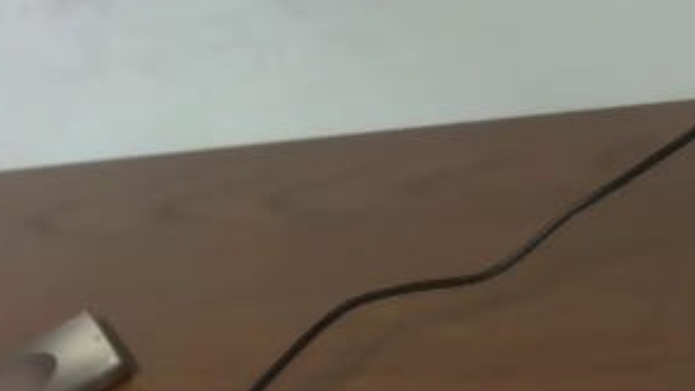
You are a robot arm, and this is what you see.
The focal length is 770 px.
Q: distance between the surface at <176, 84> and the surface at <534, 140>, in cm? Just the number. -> 30.3
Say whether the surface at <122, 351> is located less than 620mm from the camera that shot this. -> Yes
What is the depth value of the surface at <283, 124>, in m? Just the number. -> 0.666
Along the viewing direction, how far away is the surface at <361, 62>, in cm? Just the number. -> 62.1
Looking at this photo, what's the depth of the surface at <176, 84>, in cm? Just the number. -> 67.2
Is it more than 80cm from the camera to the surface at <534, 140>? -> No
